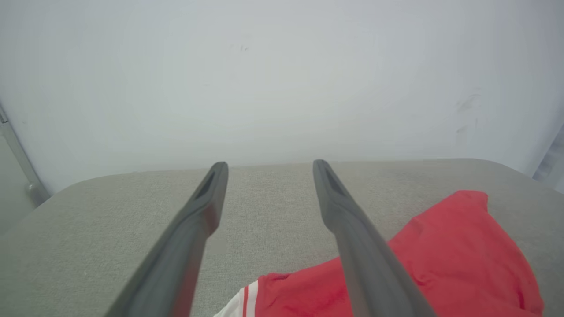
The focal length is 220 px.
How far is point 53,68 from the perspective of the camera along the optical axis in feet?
1.70

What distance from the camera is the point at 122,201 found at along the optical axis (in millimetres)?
378

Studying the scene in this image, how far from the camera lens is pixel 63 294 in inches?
8.89

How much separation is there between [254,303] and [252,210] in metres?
0.16

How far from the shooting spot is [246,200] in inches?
15.05

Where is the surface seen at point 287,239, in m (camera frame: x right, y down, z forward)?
(0.010, 0.124, 0.302)

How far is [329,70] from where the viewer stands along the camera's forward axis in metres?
0.61

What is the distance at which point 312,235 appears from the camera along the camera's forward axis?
1.011 feet

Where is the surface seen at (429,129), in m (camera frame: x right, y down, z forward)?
(0.517, -0.078, 0.731)

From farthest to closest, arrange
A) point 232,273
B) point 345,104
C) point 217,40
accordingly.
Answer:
1. point 345,104
2. point 217,40
3. point 232,273

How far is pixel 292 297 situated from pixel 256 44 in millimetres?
554

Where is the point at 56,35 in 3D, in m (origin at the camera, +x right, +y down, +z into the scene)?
(-0.547, -0.283, 0.489)

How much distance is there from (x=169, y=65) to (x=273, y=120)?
31.3cm

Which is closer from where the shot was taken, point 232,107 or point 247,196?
point 247,196

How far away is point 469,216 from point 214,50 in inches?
24.38

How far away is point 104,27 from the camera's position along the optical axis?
1.635 ft

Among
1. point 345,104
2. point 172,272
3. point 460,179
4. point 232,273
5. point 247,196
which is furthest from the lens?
point 345,104

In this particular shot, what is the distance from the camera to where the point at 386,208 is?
0.36 meters

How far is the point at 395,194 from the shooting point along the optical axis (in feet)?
1.31

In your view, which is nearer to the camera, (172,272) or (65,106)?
(172,272)

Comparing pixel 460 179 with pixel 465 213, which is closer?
pixel 465 213

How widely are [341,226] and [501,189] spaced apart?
57.7cm

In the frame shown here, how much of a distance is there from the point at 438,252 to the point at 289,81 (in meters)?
0.51
